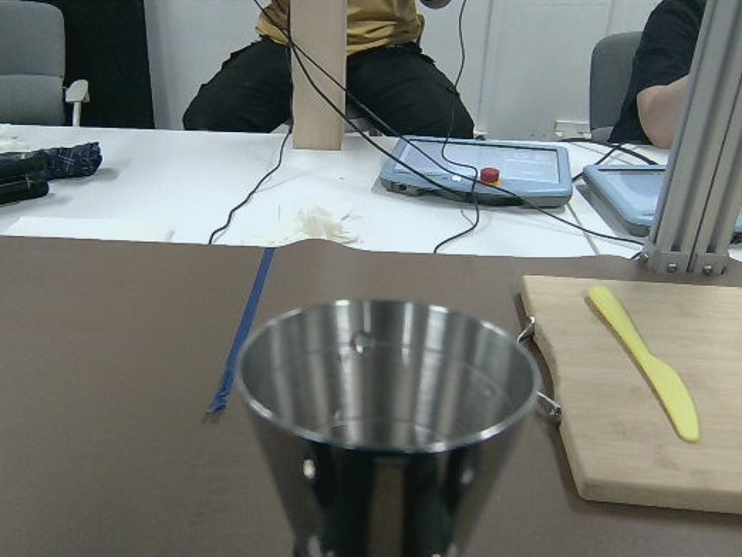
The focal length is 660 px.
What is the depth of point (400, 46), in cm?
158.2
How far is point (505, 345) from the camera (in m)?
0.23
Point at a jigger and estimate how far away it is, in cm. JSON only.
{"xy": [391, 465], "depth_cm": 17.6}
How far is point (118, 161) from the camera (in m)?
1.19
